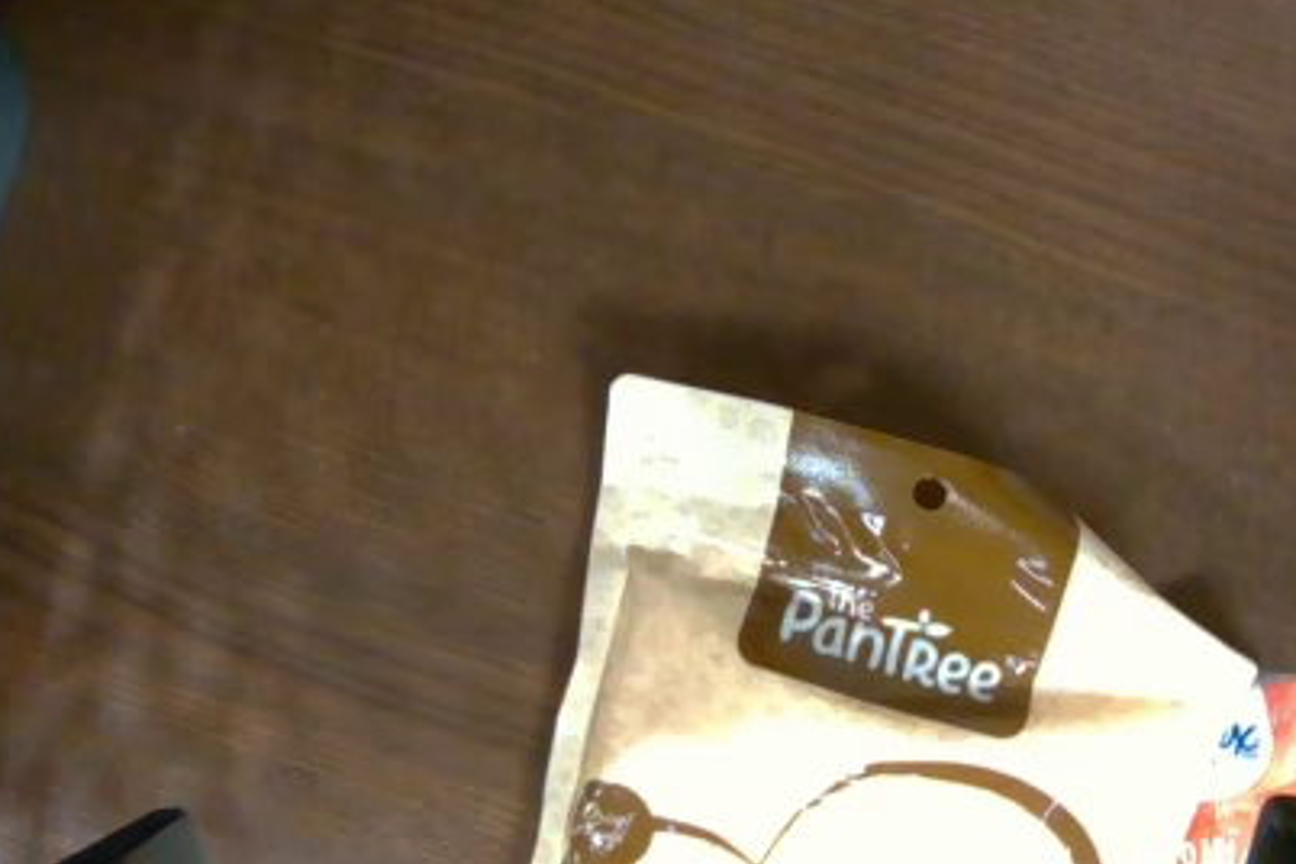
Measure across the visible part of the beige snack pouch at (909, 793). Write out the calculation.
Real span ~ 15.1 cm
Opposite edges: (558, 722), (1174, 847)
Span in pixels = sqrt((1174 - 558)**2 + (847 - 722)**2) = 629 px
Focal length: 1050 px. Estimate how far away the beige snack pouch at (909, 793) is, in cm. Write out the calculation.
Distance from the camera = focal length * real span / span in pixels = 1050 * 15.1 / 629 = 25.2 cm
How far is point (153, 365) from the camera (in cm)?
27.8
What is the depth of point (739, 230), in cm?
27.5
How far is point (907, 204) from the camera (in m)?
0.274
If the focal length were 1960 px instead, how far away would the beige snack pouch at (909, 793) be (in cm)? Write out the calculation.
Distance from the camera = focal length * real span / span in pixels = 1960 * 15.1 / 629 = 47.1 cm
